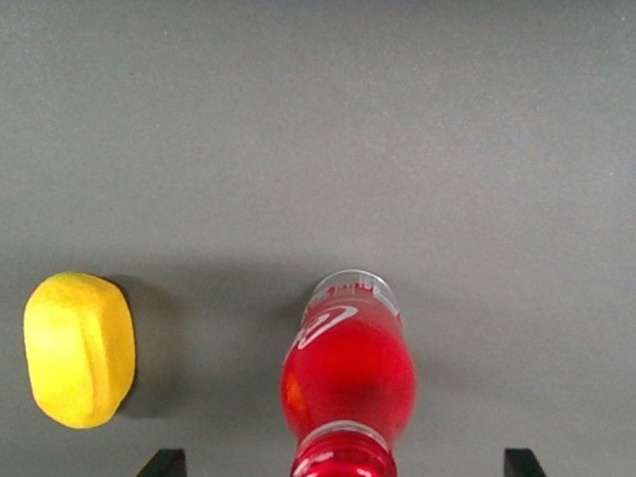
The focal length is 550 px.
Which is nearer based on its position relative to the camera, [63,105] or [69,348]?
[69,348]

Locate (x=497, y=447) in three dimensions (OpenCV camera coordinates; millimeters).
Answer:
(106, 123, 309)

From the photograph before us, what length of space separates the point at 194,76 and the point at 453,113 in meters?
0.14

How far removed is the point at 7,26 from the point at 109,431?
0.722ft

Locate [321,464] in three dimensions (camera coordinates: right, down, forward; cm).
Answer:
(0.1, 5.3, 12.7)

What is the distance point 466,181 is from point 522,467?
0.638ft

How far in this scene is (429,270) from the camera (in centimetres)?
29.9

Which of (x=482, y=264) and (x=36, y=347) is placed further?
(x=482, y=264)

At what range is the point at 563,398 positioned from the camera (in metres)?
0.30

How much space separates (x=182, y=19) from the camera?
290 millimetres

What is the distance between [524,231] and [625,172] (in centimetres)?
6.3

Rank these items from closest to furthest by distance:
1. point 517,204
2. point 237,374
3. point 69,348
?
1. point 69,348
2. point 517,204
3. point 237,374

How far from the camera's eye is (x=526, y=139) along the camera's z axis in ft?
0.94

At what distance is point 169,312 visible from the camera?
31.0cm

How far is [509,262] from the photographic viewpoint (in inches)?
11.63

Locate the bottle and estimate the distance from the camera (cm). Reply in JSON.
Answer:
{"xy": [345, 414], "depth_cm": 15.3}

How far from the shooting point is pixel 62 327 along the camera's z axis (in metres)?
0.27

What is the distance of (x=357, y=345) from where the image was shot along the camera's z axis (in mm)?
183
